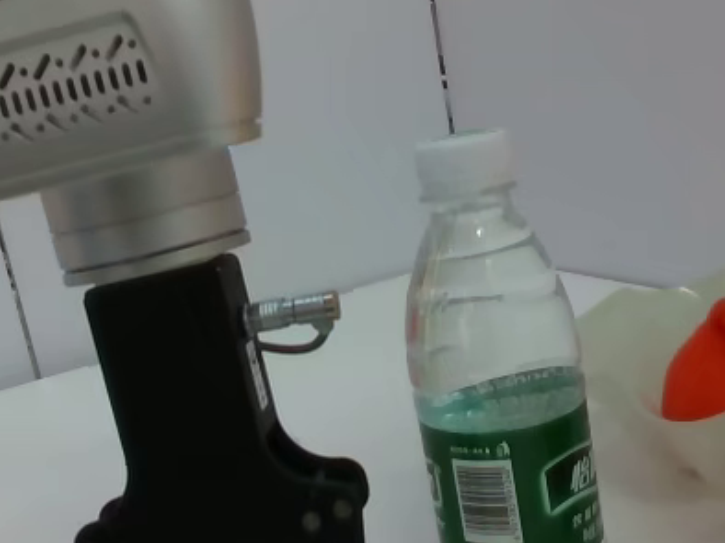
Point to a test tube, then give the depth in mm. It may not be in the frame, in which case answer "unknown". unknown
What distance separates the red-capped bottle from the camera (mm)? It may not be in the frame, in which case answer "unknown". unknown
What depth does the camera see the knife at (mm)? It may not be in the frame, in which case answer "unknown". unknown
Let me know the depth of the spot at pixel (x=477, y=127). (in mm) Maybe 973 millimetres.
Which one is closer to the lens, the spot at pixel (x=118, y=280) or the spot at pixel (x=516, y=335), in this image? The spot at pixel (x=118, y=280) is the nearer one.
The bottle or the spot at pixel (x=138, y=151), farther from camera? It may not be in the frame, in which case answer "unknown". the bottle
